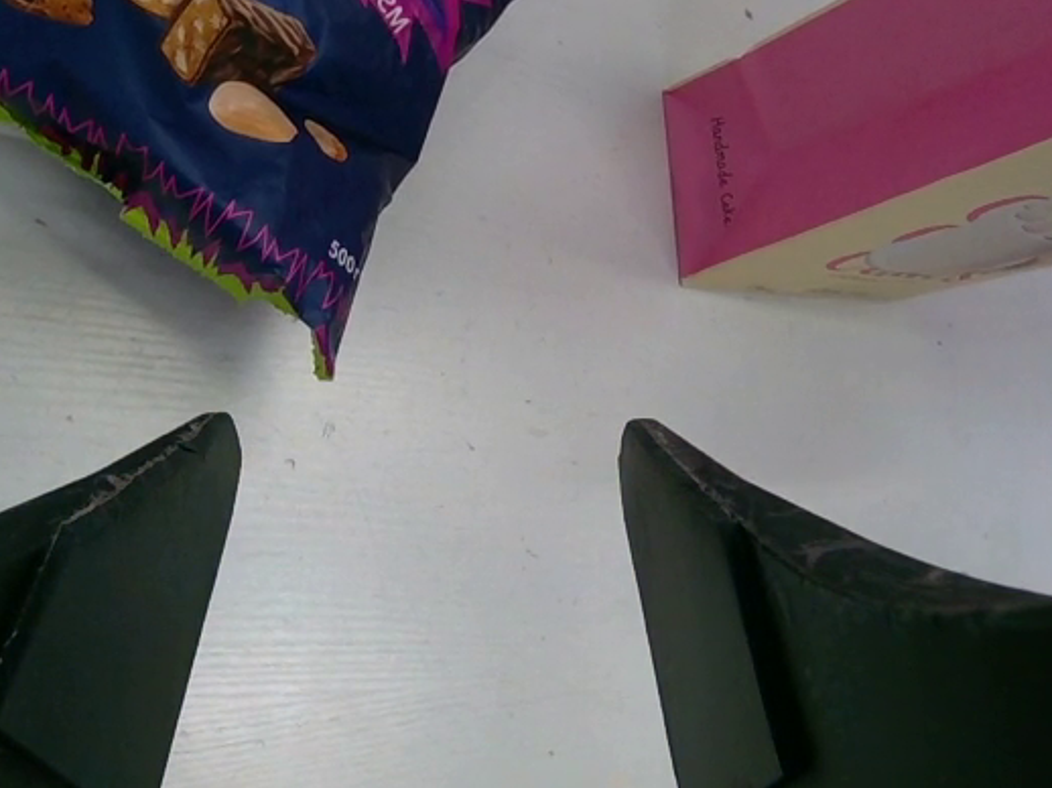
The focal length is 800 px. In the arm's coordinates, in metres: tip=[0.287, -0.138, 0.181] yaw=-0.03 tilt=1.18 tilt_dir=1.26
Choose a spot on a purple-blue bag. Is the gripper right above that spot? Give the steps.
Purple-blue bag: at (206, 13)
Spot straight below the gripper: (186, 470)
Offset right in the picture: about -0.024 m (measured parallel to the ground, though from here the point appears right of the landing spot)
Offset up in the picture: about 0.132 m
Picture right, in the arm's axes = (cos(yaw), sin(yaw)) = (cos(-0.03), sin(-0.03)) = (1.000, -0.030)
Picture up, in the arm's axes = (-sin(yaw), cos(yaw)) = (0.030, 1.000)
Move = offset right * picture right + offset up * picture up = -0.024 * (1.000, -0.030) + 0.132 * (0.030, 1.000) = (-0.020, 0.133) m
Target = tip + move = (0.287, -0.138) + (-0.020, 0.133) = (0.267, -0.005) m
Length of the move = sqrt((-0.020)^2 + 0.133^2) = 0.134 m
Lined up (within 0.02 m)? 0.134 >= 0.02, so no
